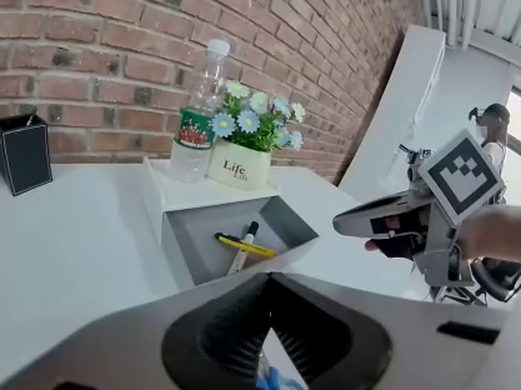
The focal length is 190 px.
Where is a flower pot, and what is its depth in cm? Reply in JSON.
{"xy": [235, 169], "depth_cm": 33.1}
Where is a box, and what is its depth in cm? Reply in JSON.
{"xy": [294, 223], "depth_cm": 36.3}
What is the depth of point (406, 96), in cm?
99.9
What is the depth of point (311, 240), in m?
0.31
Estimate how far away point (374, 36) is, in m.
0.83
